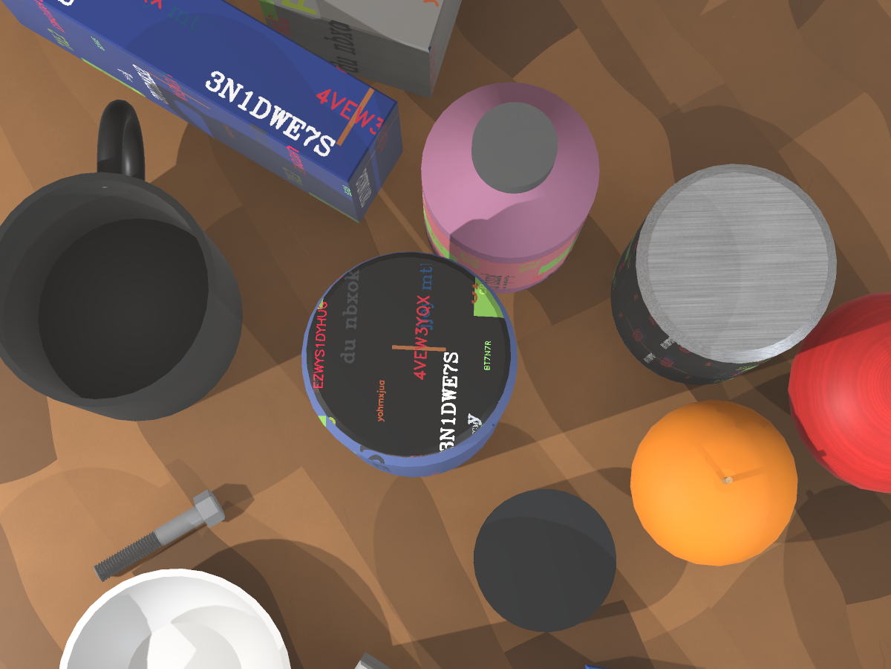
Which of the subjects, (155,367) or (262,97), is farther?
(155,367)

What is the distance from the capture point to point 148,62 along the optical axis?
0.69 m

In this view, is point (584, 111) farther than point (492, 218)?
Yes

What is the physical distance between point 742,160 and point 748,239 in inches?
4.83

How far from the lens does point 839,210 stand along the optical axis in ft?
2.56

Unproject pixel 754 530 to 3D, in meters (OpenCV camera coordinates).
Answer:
(0.121, 0.076, 0.710)

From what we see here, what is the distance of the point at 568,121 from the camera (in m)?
0.67

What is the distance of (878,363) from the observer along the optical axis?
0.70m

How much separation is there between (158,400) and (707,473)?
215 millimetres

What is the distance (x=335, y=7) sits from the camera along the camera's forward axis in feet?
2.32

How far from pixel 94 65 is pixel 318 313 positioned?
21.8 cm

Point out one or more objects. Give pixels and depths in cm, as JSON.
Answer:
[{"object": "mug", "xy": [115, 289], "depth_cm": 77.1}, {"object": "bottle", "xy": [508, 183], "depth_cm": 63.1}]

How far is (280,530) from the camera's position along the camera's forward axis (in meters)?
0.76

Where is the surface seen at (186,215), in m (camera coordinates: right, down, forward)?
(-0.098, -0.045, 0.687)

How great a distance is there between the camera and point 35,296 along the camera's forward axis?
761 mm

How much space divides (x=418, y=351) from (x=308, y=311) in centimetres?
16.4

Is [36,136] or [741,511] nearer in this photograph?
[741,511]

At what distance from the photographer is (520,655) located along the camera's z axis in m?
0.76
